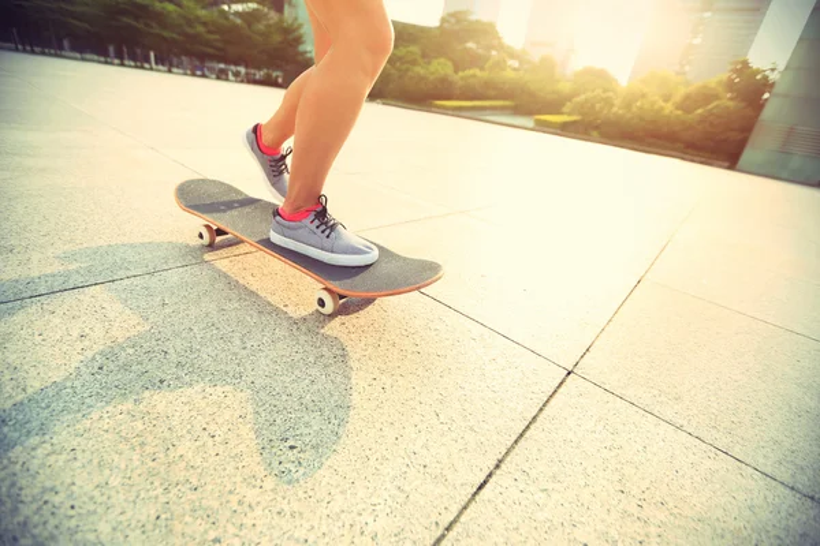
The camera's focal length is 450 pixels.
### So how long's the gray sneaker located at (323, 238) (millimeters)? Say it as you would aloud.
two hundred fifty-five millimetres

